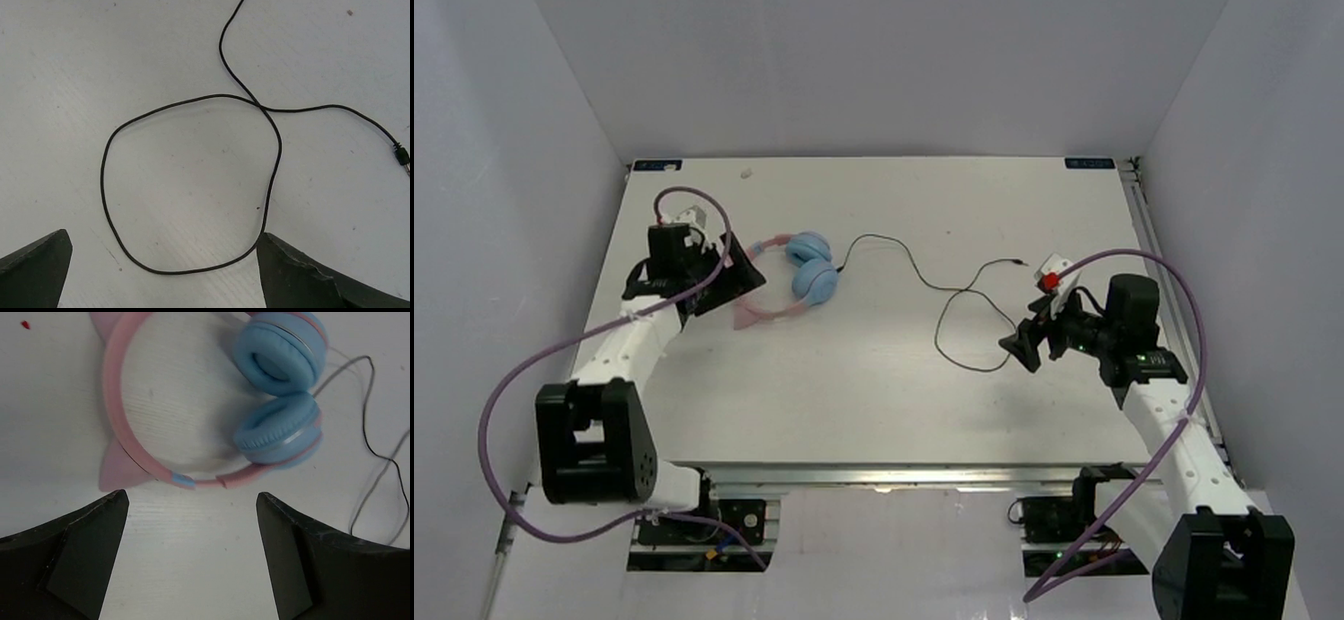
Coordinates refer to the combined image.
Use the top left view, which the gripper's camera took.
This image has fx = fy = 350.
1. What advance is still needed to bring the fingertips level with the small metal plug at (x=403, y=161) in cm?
Still 14 centimetres.
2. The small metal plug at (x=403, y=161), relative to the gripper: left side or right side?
Hmm, right.
